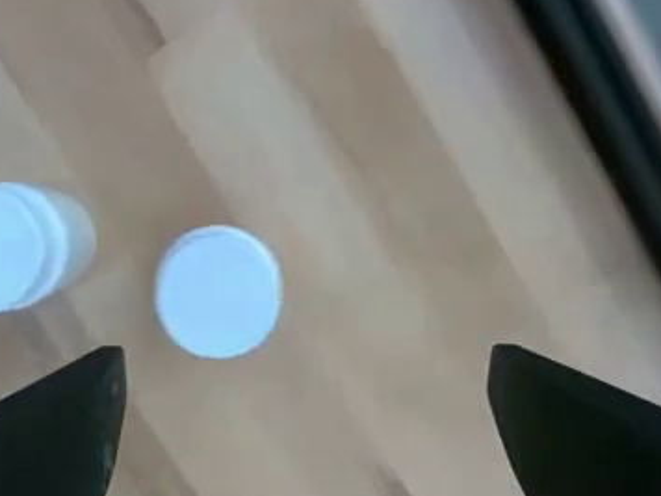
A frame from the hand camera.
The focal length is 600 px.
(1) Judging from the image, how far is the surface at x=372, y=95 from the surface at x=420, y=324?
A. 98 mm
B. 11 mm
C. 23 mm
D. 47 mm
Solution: A
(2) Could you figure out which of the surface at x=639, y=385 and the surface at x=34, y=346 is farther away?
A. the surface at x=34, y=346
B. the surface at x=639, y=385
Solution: B
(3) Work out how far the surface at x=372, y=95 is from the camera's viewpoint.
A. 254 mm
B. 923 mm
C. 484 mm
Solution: A
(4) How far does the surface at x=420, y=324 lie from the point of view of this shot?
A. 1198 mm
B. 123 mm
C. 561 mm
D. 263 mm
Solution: D
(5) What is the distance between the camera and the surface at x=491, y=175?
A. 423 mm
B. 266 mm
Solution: B
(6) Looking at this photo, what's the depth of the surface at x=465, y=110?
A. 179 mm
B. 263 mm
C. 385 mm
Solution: B
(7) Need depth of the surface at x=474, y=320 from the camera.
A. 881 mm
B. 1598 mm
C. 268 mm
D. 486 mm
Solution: C
